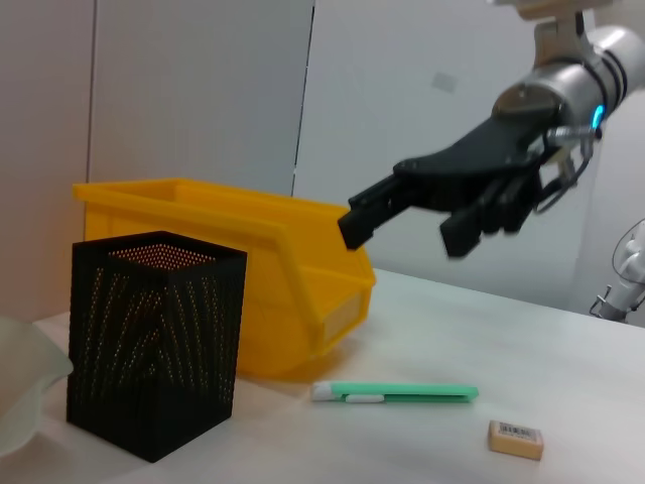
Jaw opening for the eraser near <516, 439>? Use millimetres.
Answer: 19 mm, roughly.
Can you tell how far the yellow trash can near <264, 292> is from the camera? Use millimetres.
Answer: The yellow trash can near <264, 292> sits about 439 mm away.
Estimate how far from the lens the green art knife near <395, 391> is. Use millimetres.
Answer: Close to 439 mm.
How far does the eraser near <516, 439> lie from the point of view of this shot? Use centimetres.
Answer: I'd estimate 39.0 cm.
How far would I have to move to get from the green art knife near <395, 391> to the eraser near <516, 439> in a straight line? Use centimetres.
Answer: About 8.7 cm.
